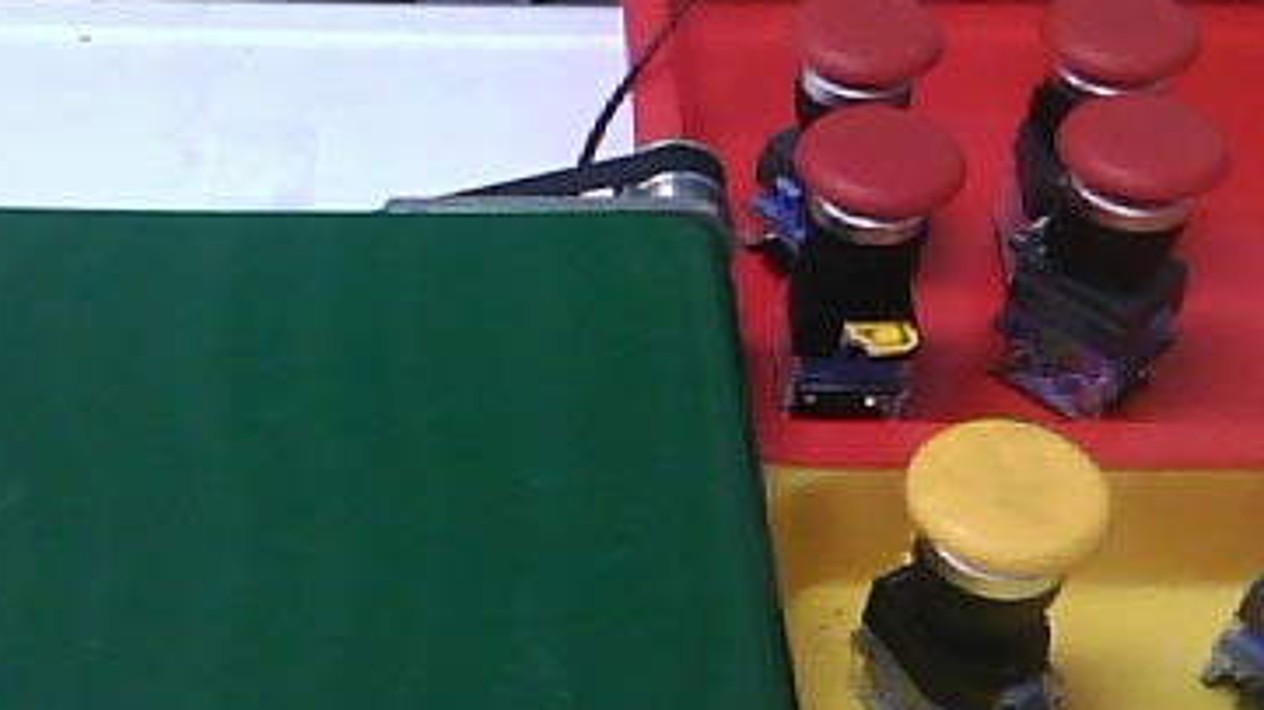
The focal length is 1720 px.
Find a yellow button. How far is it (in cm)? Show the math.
Position in the image: (1010, 498)
Edges: (908, 500), (1108, 500)
Apparent size = 1108 − 908 = 200 px
Actual size ≈ 3.6 cm
Distance = focal length × actual size / apparent size = 1720 × 3.6 / 200 = 31.0 cm
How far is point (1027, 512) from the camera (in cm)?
32.1
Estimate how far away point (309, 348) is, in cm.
36.1
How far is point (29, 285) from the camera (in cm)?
37.2
